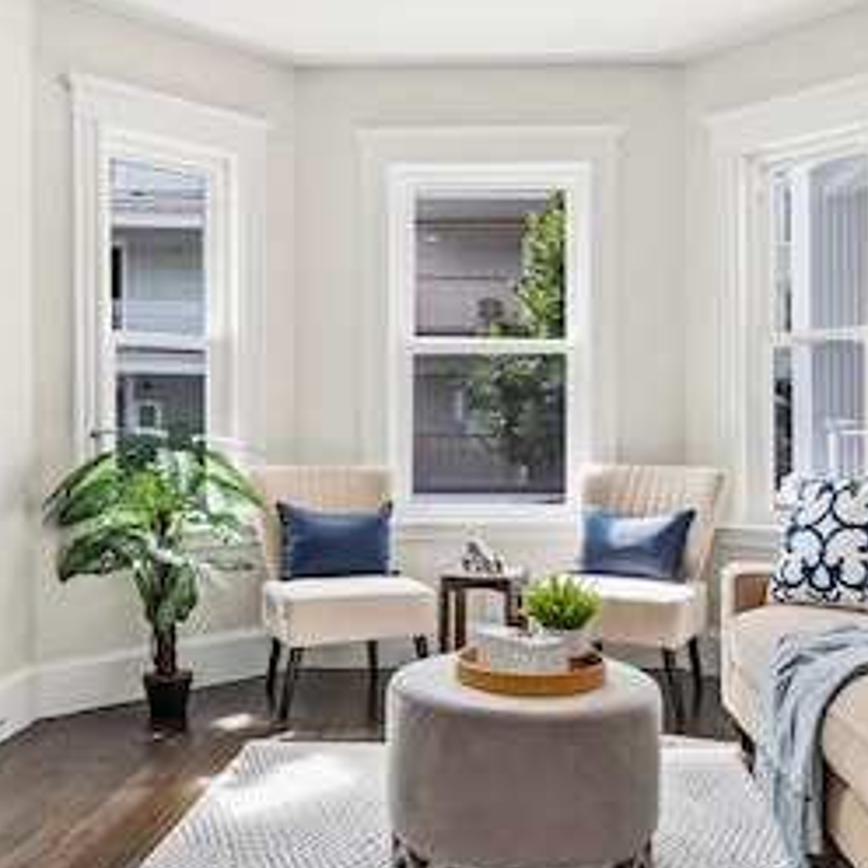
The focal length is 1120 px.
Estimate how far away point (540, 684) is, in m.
2.655
